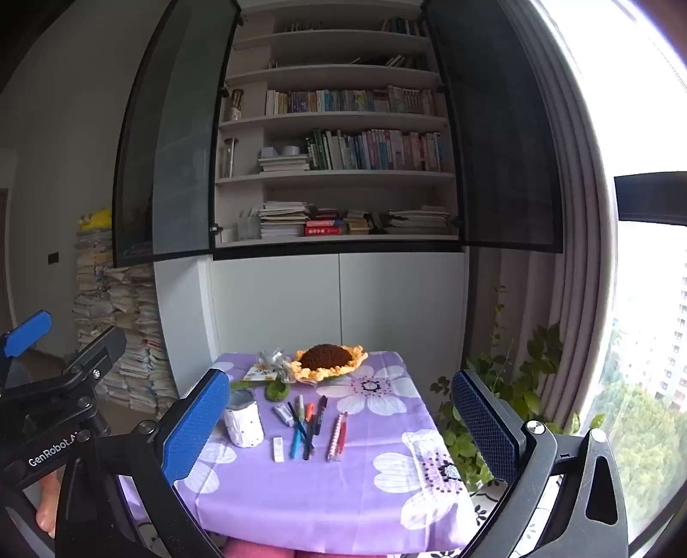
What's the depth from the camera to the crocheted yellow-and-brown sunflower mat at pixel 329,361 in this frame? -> 631 mm.
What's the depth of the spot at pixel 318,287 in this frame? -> 998 mm.
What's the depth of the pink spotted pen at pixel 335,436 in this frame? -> 438 mm.
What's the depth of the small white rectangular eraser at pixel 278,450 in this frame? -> 395 mm.
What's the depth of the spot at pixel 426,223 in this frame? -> 1088 mm.
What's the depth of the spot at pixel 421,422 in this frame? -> 472 mm.
